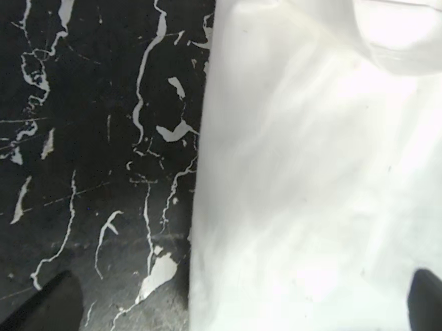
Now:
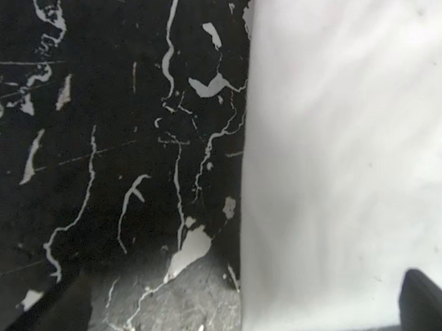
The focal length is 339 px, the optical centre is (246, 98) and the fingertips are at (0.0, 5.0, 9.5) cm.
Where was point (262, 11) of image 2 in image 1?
[213, 72]
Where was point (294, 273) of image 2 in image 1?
[234, 295]
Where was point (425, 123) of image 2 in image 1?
[356, 161]
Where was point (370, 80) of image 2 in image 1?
[307, 125]
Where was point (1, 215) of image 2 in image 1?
out of view
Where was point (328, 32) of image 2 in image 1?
[270, 87]
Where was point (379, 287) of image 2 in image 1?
[310, 306]
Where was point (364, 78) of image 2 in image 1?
[301, 124]
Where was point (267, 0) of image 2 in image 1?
[218, 62]
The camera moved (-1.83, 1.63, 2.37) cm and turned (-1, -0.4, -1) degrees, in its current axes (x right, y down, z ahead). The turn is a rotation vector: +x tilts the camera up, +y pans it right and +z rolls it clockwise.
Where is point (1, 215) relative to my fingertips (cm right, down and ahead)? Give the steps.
Same point in image 1: out of view, so can't triangulate
Estimated depth ≈ 11.4 cm
Right of the camera ≈ -8.2 cm
Down from the camera ≈ 3.7 cm
From the fingertips = (right, down, depth) − fingertips = (-8.2, 3.7, 11.4) − (0.0, 5.0, 9.5) = (-8.2, -1.3, 1.9) cm
Between the fingers? no
